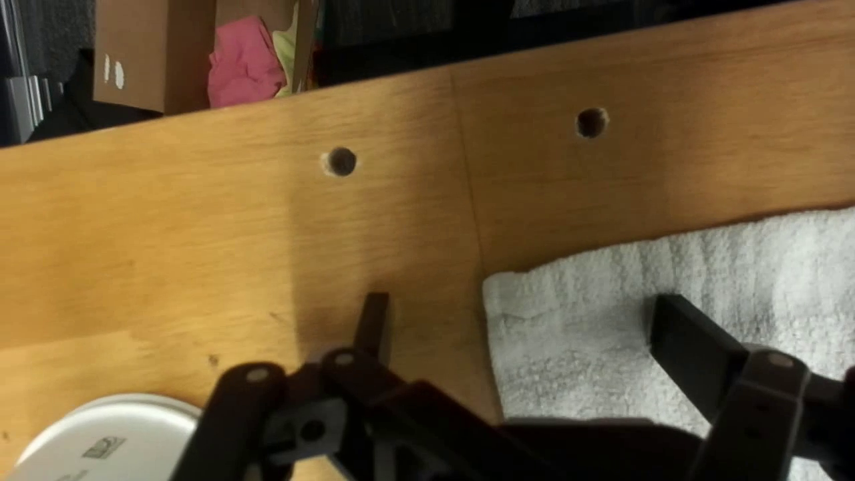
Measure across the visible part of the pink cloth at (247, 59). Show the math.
True size ≈ 13.7 cm
Endpoints: (211, 66), (275, 54)
Apparent size = √((275 − 211)² + (66 − 54)²) = 65 px
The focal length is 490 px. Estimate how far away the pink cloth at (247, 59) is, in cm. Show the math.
Distance from the camera = focal length × true size / apparent size = 490 × 13.7 / 65 = 103.3 cm
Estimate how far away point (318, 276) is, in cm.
16.9
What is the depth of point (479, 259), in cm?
16.3
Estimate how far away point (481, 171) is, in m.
0.159
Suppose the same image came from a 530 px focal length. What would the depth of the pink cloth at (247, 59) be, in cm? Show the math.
Distance from the camera = focal length × true size / apparent size = 530 × 13.7 / 65 = 111.7 cm
